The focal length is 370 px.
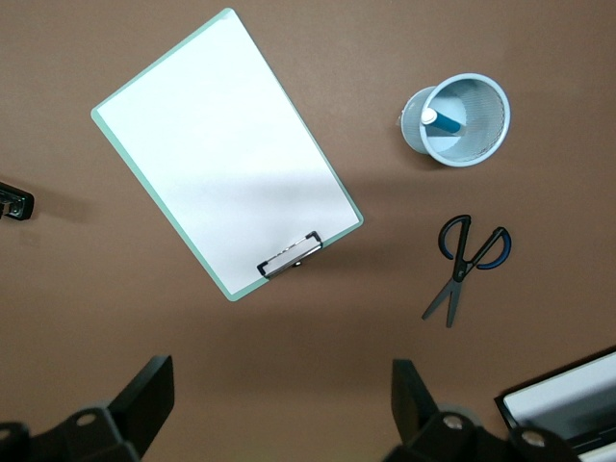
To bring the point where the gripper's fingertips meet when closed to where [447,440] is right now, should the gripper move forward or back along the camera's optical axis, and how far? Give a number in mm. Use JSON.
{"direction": "back", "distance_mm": 67}

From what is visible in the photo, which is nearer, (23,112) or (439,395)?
(23,112)

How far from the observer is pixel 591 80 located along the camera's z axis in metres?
0.446

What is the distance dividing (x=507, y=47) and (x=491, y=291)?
31.4 centimetres

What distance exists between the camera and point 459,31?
43.6 cm

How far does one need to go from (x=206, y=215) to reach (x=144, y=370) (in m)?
0.381

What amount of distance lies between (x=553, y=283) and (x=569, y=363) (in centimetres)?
13.4

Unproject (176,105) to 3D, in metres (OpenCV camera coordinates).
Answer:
(-0.167, -0.159, 0.464)

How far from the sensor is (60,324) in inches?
21.68

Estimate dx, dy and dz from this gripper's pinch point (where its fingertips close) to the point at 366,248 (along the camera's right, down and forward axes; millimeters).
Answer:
(87, -38, 345)

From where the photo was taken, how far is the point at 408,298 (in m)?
0.527

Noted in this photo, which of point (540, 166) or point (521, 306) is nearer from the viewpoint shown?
point (540, 166)

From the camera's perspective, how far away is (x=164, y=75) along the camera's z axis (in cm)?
45.5

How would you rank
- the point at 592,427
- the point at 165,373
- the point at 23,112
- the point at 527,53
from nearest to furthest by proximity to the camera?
the point at 165,373, the point at 527,53, the point at 23,112, the point at 592,427

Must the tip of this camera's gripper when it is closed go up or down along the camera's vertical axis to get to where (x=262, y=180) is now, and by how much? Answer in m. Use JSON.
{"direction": "up", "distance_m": 0.128}

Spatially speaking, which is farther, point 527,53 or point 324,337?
point 324,337

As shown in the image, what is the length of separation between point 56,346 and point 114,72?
41.0cm

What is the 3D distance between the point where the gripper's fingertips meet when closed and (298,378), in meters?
0.434

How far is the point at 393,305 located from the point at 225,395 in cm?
29.4

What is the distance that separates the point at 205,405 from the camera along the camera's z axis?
58.2 cm

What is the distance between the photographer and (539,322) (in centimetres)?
53.1

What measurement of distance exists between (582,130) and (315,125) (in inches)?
13.18

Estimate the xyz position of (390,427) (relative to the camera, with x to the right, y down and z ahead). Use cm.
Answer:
(12.6, 30.9, 58.5)

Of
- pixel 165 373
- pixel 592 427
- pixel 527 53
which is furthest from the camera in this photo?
pixel 592 427

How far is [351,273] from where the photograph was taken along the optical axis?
0.519 meters

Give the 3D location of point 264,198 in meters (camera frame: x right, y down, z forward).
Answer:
(-0.061, -0.045, 0.492)

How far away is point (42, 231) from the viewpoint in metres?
0.512
